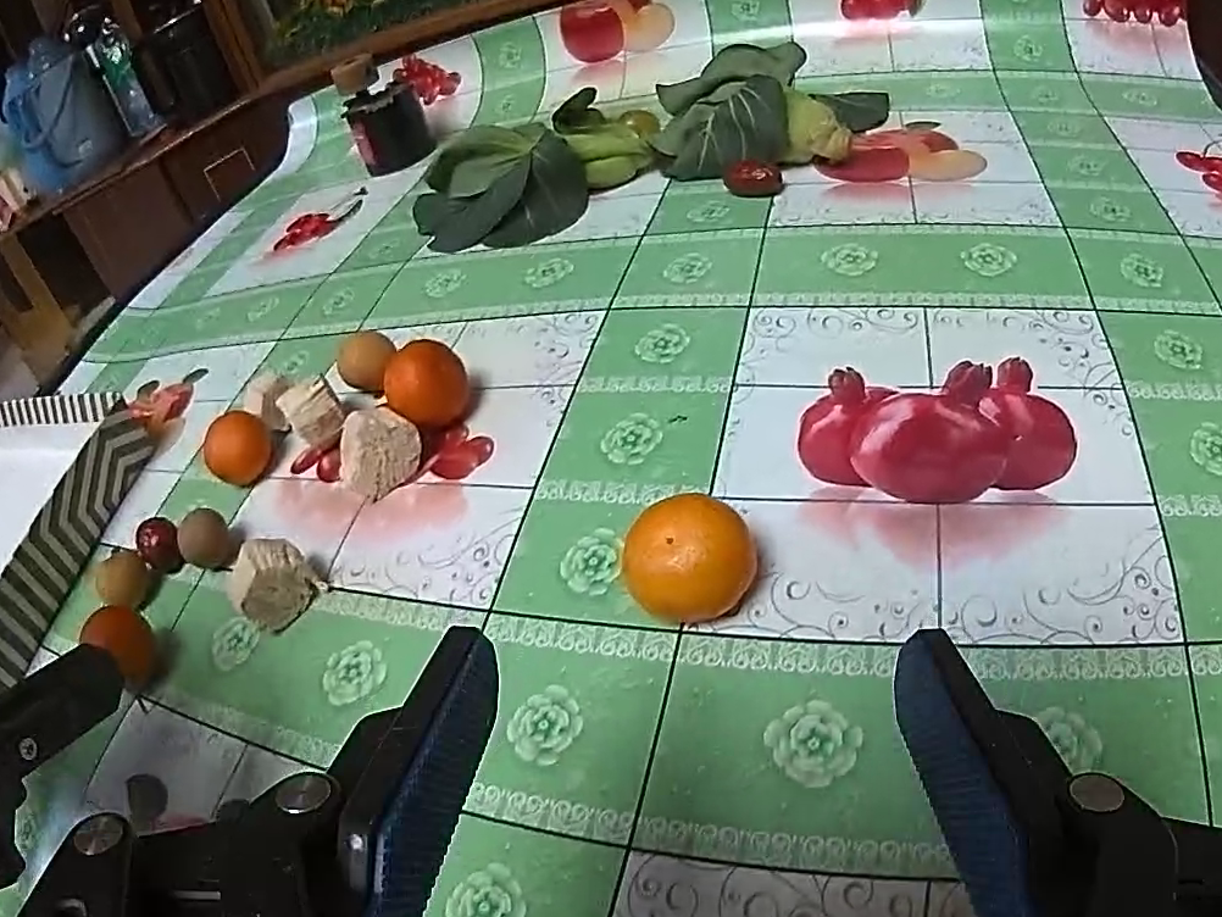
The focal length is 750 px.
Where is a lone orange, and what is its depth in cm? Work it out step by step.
Position in the image: (689, 559)
Endpoints: (620, 559), (760, 559)
Size in the image = 760 - 620 = 140 px
Real size ≈ 3.5 cm
Depth = focal length * real size / size in the image = 750 * 3.5 / 140 = 18.8 cm
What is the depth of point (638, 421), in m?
0.26
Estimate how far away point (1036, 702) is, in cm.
16.0
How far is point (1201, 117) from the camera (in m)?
0.35
